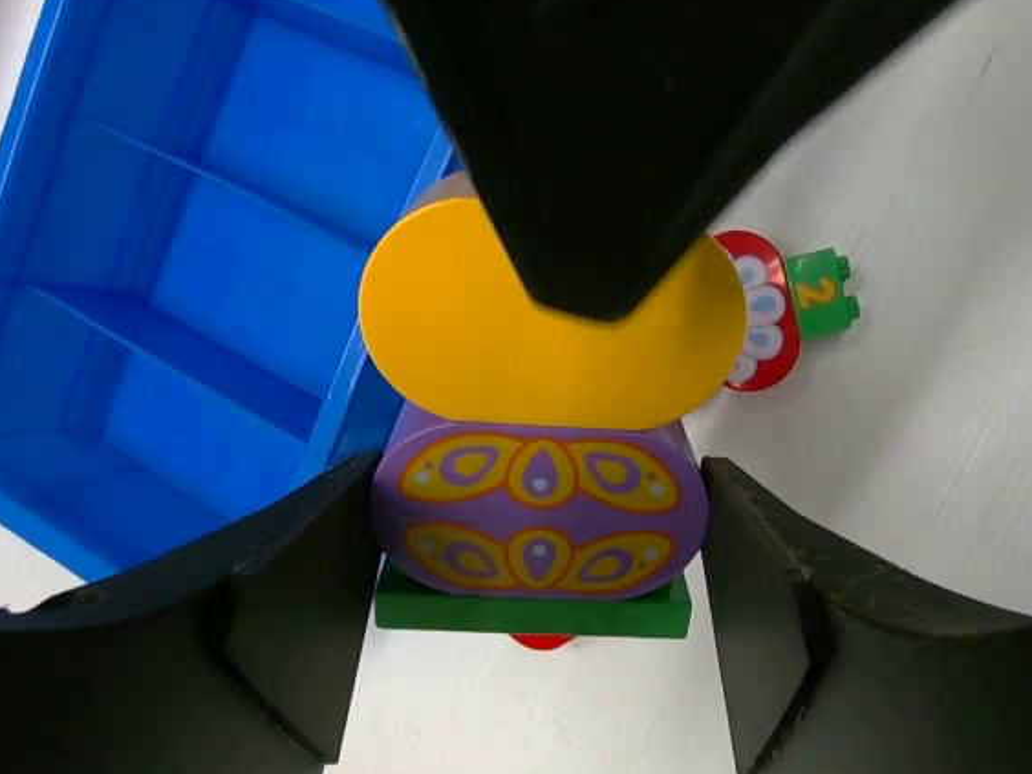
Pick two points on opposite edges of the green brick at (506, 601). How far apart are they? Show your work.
Real size ~ 6.2 cm
Opposite edges: (375, 596), (690, 608)
Size in the image = sqrt((690 - 375)**2 + (608 - 596)**2) = 315 px
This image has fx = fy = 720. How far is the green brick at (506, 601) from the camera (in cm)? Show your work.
Distance = focal length * real size / size in the image = 720 * 6.2 / 315 = 14.2 cm
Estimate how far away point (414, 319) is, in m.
0.12
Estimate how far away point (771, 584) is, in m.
0.09
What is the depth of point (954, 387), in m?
0.29
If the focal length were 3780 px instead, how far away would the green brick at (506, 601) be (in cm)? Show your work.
Distance = focal length * real size / size in the image = 3780 * 6.2 / 315 = 74.4 cm
